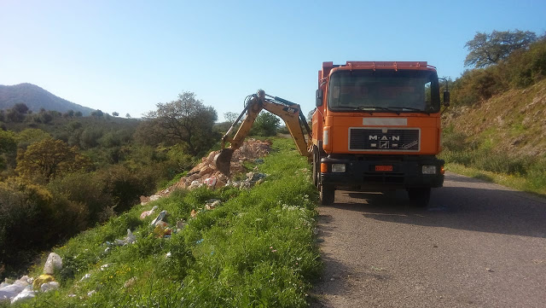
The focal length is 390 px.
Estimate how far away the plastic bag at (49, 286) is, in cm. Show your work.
Edges: (39, 289), (59, 283)
Real size ≈ 34.3 cm
Size in pixels = √((59 − 39)² + (289 − 283)²) = 21 px
Distance = focal length × real size / size in pixels = 390 × 34.3 / 21 = 637.0 cm
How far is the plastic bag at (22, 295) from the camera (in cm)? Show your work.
Edges: (10, 301), (35, 292)
Real size ≈ 39.0 cm
Size in pixels = √((35 − 10)² + (301 − 292)²) = 27 px
Distance = focal length × real size / size in pixels = 390 × 39.0 / 27 = 563.3 cm
